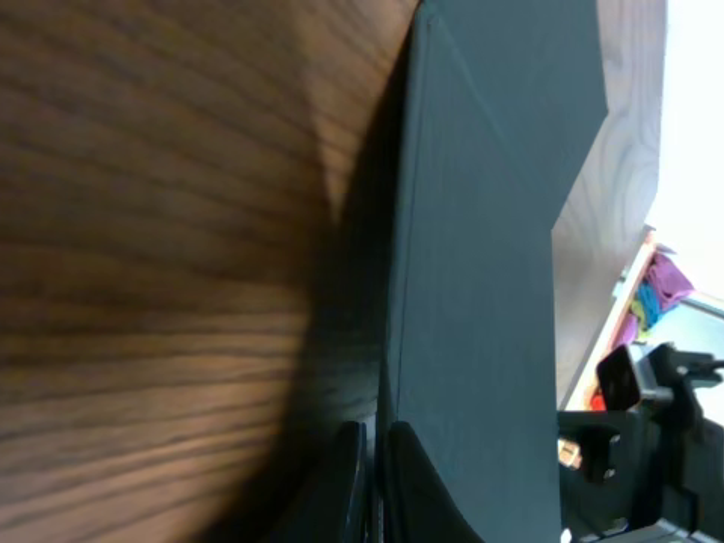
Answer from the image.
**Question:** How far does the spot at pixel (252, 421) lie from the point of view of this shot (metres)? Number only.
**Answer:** 0.123

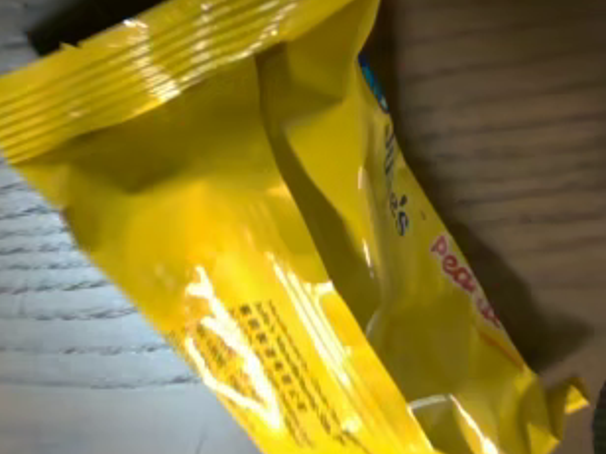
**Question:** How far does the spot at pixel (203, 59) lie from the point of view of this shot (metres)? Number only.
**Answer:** 0.089

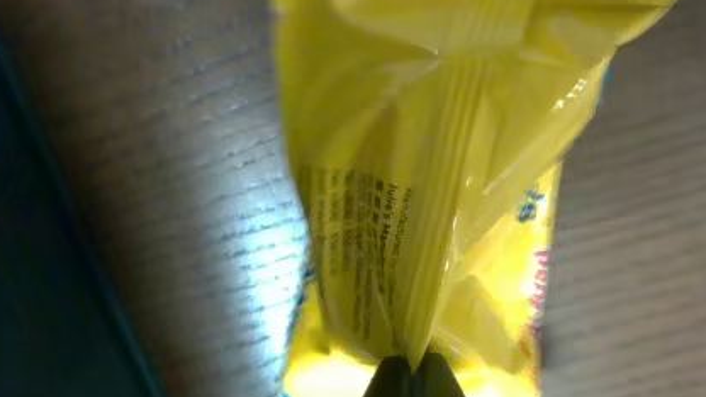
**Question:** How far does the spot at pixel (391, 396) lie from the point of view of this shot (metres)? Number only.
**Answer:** 0.077

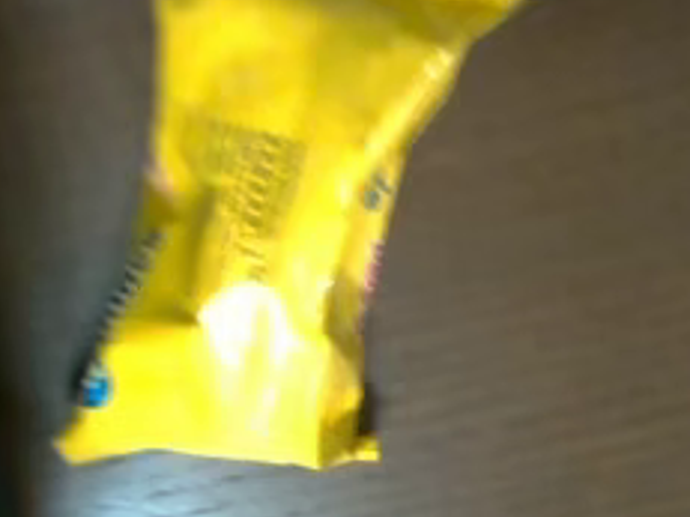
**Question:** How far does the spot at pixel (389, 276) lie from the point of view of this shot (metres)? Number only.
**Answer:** 0.203

